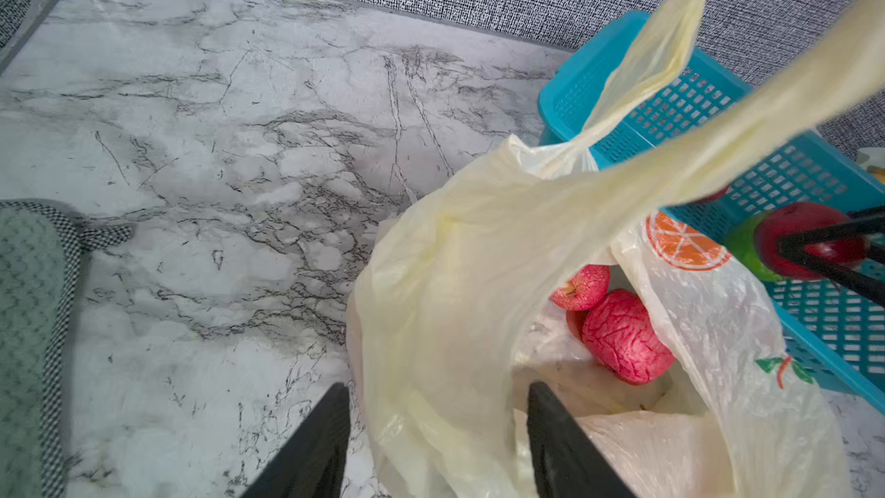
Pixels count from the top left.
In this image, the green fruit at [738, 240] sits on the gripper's right.
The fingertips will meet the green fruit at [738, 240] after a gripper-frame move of 34.3 cm right, 10.3 cm down and 25.1 cm forward.
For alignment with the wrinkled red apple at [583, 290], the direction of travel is right.
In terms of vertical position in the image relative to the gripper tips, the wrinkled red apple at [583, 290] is further up.
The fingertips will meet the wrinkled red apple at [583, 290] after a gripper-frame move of 12.6 cm right, 9.1 cm down and 15.5 cm forward.
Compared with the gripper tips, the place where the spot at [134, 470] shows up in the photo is lower.
